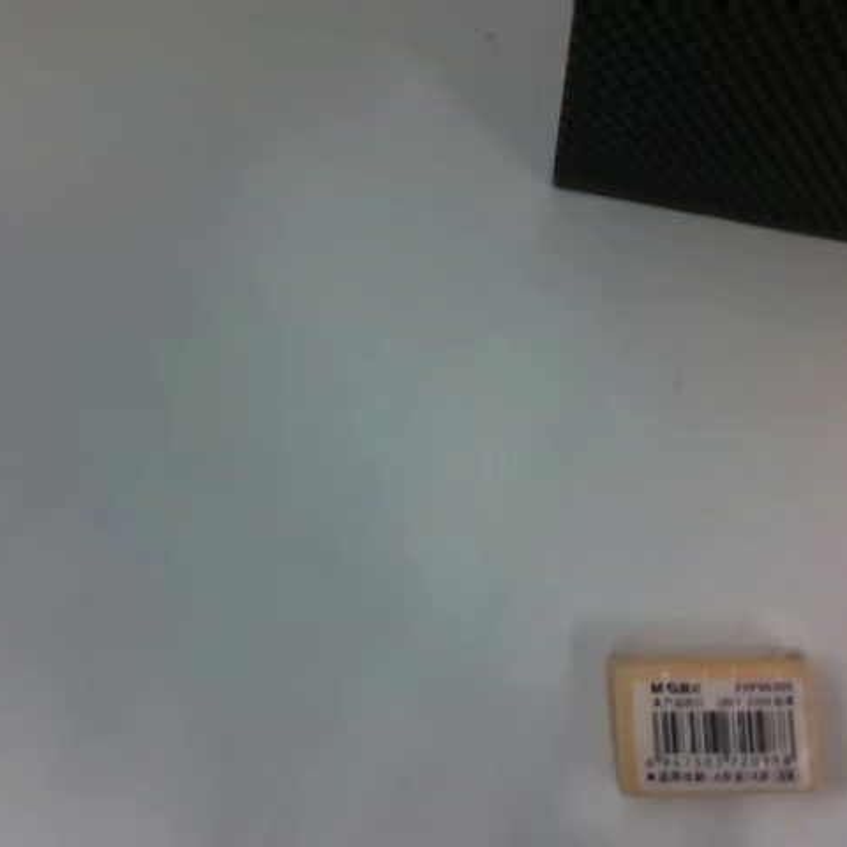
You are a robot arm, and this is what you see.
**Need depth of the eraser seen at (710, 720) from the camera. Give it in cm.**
about 17.3 cm

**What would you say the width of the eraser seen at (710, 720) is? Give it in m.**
about 0.022 m

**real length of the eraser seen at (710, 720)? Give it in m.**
about 0.032 m

